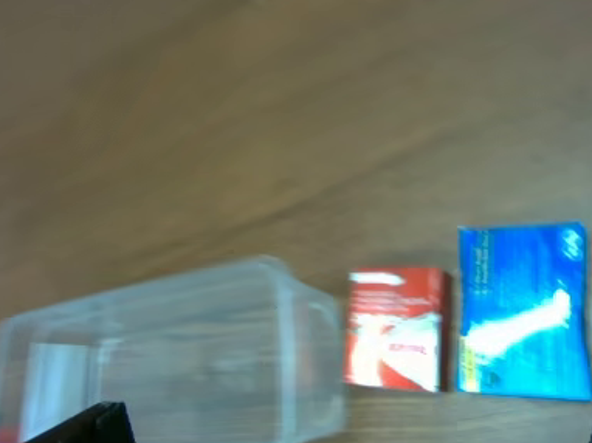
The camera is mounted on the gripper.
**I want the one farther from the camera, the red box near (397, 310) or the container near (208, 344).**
the container

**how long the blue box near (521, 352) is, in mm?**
about 110 mm

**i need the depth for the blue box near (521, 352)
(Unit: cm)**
about 31.9 cm

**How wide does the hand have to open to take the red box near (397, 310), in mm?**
about 72 mm

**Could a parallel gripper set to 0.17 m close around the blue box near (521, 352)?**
yes

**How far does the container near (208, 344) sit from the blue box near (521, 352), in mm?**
about 289 mm

